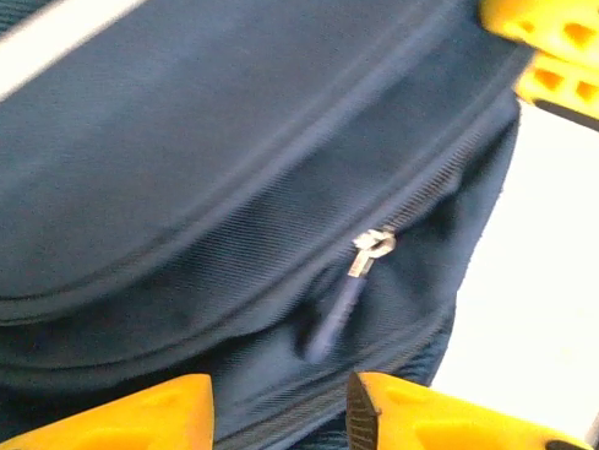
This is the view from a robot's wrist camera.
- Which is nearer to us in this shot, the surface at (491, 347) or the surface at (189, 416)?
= surface at (189, 416)
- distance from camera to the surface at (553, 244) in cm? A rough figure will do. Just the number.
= 38
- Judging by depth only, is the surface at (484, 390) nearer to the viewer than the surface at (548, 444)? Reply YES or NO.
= NO
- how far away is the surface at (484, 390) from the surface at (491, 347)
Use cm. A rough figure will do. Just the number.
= 3
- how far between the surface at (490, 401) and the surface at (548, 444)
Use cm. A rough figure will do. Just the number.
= 26
